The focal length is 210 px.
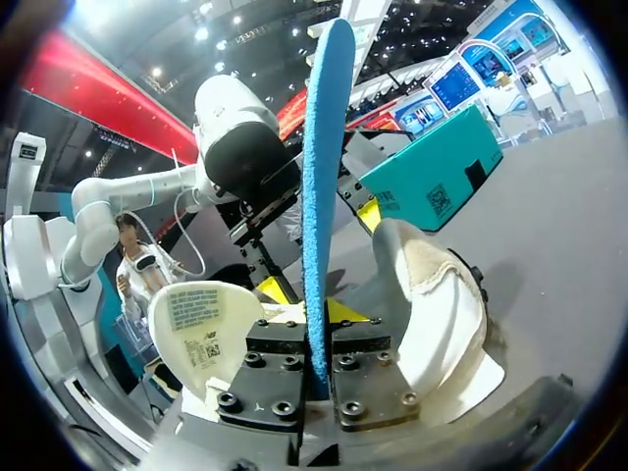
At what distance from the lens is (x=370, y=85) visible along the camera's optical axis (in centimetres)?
632.5

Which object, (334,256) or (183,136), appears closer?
(334,256)

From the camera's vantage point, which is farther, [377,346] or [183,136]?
[183,136]

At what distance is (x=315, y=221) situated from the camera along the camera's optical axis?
7.6 cm

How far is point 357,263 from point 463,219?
23.3 centimetres

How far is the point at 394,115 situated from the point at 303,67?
3.511 m

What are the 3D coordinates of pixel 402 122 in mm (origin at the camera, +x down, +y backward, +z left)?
(-3569, -6111, -2900)

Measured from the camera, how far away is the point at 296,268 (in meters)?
0.753

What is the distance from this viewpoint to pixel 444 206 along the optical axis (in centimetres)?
30.3

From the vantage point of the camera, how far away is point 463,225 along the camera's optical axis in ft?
0.854

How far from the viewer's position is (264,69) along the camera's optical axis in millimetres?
4767

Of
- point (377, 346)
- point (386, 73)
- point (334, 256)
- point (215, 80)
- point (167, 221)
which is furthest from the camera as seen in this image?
point (386, 73)

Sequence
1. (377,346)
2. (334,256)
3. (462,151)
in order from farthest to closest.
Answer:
(334,256), (462,151), (377,346)

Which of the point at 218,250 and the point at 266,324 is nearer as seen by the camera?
the point at 266,324

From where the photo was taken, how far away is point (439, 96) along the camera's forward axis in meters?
5.104

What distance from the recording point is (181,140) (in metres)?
4.851

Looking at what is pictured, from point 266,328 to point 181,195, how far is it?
67.2 centimetres

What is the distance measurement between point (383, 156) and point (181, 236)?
283.3 cm

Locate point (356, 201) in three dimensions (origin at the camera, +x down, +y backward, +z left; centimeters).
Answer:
(-1.9, -16.2, -3.0)

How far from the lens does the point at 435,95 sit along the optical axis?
5.222m

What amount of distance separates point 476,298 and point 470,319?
1.1cm

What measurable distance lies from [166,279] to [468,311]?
4.704ft

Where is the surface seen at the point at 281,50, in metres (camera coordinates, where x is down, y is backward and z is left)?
(-5.137, -4.419, 1.090)
